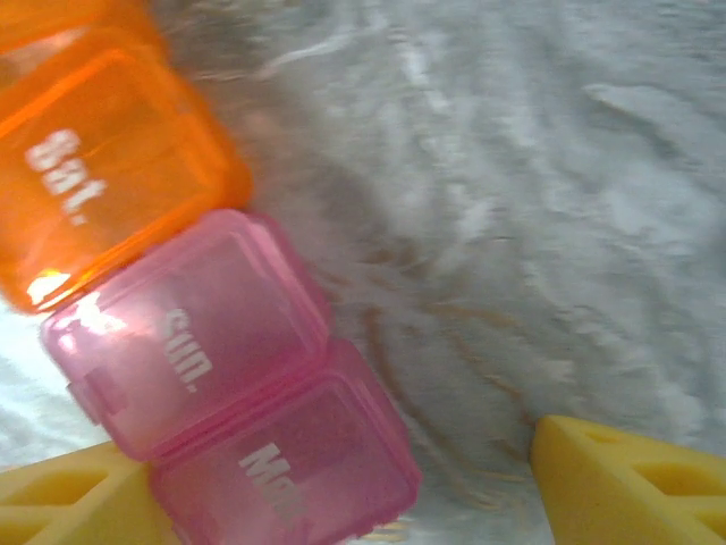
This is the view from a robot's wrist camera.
The distance between the camera and pixel column 85, row 308 comes out to 6.5 cm.
From the viewpoint of this photo, pixel column 471, row 236 is 8.8 cm away.
Seen from the camera, pixel column 309, row 424 lies at a depth of 6.6 cm.
Of pixel column 419, row 520 and pixel column 636, row 493, nearest the camera position is pixel column 636, row 493.
Relative to the camera, pixel column 5, row 402 sits at a depth of 9.4 cm.
From the viewpoint of this photo, pixel column 272, row 491 is 6.7 cm away.
